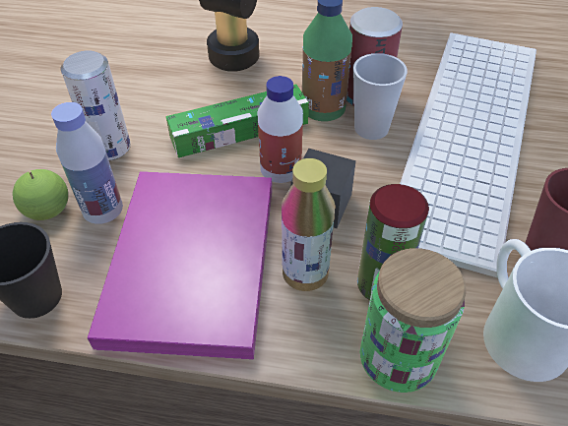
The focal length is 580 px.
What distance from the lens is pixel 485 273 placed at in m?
0.630

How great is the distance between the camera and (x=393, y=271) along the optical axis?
1.559 ft

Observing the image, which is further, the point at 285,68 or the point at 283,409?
the point at 283,409

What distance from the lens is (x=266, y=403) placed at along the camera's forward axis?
50.93 inches

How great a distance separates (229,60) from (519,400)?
23.06 inches

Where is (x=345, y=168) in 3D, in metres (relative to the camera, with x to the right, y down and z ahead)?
(0.069, -0.050, 0.659)

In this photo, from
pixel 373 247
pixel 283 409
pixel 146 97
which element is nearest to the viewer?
pixel 373 247

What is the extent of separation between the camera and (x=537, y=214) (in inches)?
23.59

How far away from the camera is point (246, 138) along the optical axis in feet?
2.532

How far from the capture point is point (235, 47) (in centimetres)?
85.2

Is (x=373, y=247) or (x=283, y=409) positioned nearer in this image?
(x=373, y=247)

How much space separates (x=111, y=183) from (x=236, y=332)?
9.06 inches

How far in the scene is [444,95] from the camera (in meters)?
0.806

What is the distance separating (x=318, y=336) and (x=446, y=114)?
0.369m

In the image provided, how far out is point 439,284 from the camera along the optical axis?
46.6cm

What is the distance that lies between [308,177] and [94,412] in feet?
3.294

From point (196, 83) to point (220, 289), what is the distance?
38.0cm

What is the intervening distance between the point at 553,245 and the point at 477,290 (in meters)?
0.089

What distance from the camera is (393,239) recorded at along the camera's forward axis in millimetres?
524

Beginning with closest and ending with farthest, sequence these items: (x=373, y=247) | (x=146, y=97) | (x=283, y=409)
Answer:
1. (x=373, y=247)
2. (x=146, y=97)
3. (x=283, y=409)

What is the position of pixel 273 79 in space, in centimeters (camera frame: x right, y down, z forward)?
(-1.2, -14.8, 64.8)

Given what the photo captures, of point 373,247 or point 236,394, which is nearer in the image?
point 373,247

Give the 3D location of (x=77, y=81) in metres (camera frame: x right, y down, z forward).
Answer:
(-0.230, -0.147, 0.651)
